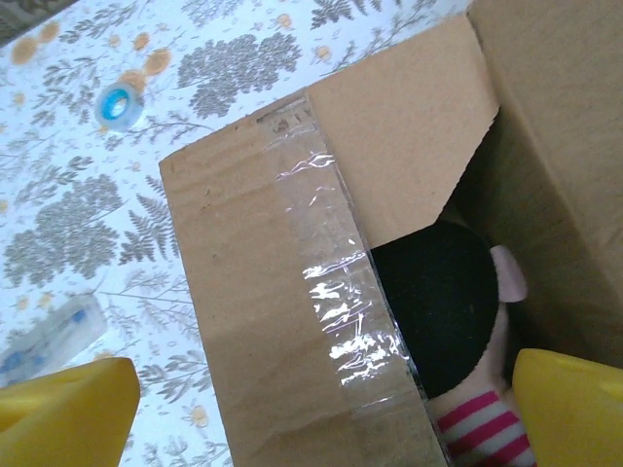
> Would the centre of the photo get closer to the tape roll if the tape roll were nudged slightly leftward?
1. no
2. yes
1. no
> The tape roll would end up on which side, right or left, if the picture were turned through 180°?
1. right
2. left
1. right
